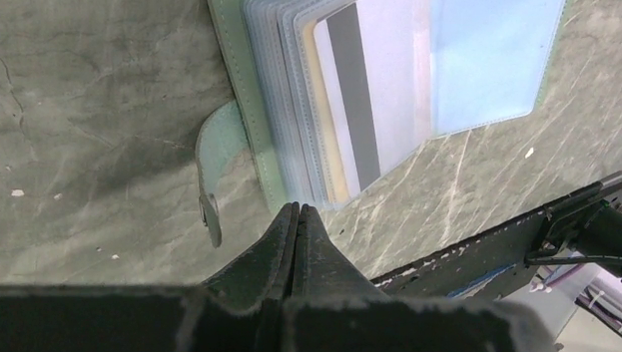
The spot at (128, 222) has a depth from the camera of 162 mm.
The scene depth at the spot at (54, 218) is 145 mm.
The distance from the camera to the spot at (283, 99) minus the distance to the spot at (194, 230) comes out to -30 mm.
